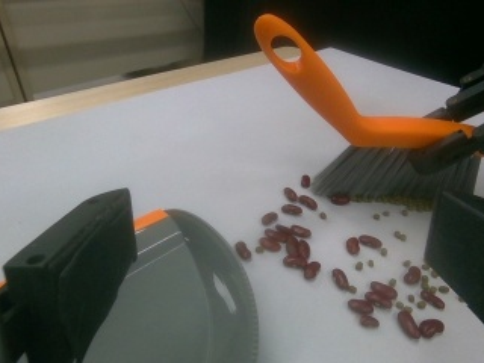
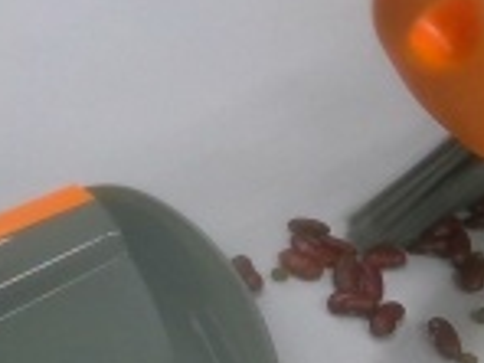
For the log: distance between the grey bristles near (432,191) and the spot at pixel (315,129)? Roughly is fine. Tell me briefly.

Straight line: 3 in.

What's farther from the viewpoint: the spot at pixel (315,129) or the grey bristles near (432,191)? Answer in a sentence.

The spot at pixel (315,129) lies farther out.

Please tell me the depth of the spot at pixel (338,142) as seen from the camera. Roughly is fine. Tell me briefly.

Roughly 12 in from the viewpoint.

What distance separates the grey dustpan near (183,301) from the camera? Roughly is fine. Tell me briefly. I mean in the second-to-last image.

Somewhere near 7 in.

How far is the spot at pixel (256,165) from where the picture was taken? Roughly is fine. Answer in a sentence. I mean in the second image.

It's about 11 in away.

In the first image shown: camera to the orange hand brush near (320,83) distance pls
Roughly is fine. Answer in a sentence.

It's roughly 8 in from the lens.

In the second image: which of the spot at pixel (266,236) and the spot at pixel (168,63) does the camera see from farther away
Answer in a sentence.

I think the spot at pixel (168,63).

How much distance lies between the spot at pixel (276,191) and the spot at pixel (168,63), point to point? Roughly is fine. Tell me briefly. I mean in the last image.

roughly 4 in

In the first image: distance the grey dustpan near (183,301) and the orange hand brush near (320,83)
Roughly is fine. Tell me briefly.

Looks like 6 in.

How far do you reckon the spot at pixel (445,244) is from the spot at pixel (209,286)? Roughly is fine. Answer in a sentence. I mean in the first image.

It comes to 5 in.

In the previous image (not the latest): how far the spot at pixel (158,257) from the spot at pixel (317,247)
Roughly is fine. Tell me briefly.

Around 4 in, point to point.

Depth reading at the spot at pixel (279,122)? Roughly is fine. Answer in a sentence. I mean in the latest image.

The camera is 12 in from the spot at pixel (279,122).

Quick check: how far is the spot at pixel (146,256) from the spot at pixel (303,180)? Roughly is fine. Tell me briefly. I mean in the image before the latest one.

Best guess: 6 in.

